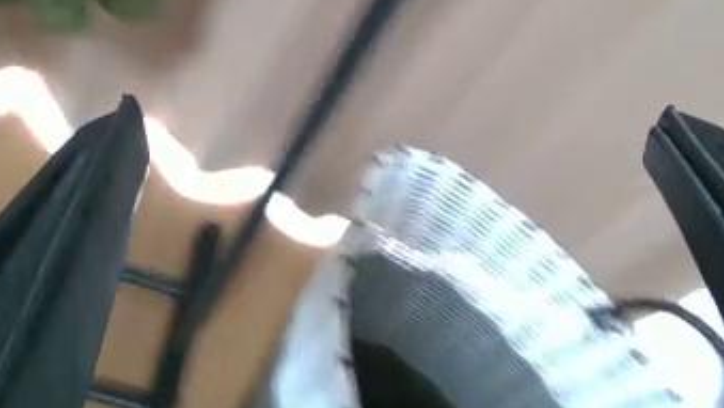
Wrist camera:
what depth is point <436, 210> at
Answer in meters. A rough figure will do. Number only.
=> 0.68
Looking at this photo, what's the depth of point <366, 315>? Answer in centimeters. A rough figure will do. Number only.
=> 81
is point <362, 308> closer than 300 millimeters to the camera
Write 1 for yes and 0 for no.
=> 0
